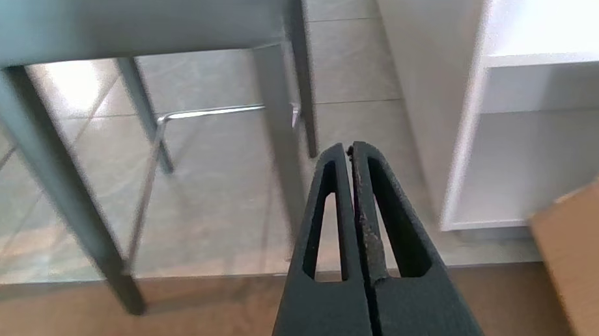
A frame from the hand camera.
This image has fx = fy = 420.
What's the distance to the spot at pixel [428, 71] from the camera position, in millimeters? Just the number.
764
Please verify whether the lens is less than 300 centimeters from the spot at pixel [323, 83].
yes
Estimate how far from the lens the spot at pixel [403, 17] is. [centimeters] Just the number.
100.9
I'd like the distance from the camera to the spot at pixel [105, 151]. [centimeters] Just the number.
112.4
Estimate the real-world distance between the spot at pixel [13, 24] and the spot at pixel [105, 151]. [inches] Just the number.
29.0
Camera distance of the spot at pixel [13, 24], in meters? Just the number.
0.431
